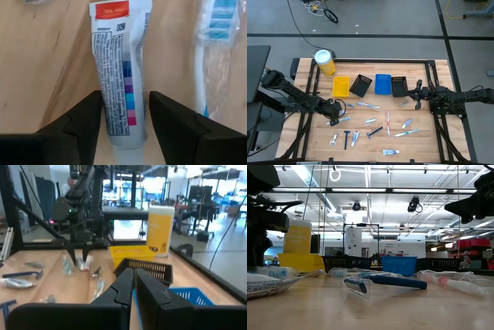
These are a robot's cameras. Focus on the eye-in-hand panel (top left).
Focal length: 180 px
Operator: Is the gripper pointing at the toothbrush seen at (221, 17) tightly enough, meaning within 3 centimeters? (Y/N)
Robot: N
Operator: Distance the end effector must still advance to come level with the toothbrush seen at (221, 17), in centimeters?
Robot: 1.1
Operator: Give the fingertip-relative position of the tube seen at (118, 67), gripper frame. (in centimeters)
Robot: 0.5 to the left, 2.5 up, 1.0 back
